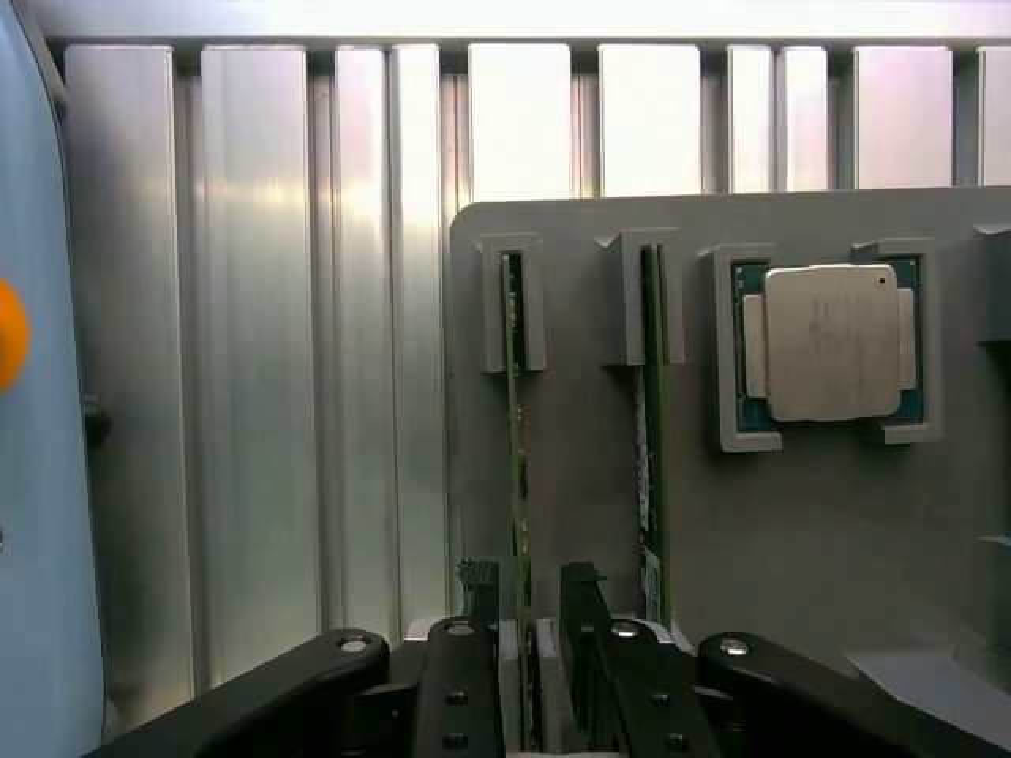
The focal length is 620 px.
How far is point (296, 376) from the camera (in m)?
0.19
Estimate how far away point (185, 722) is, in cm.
7.7
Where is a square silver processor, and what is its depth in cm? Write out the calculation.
Location: (830, 330)
Endpoints: (746, 346), (901, 341)
Span in the image = √((901 - 746)² + (346 - 341)²) = 155 px
Physical span ≈ 4.4 cm
Depth = focal length × physical span / span in the image = 620 × 4.4 / 155 = 17.6 cm
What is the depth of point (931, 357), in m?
0.17
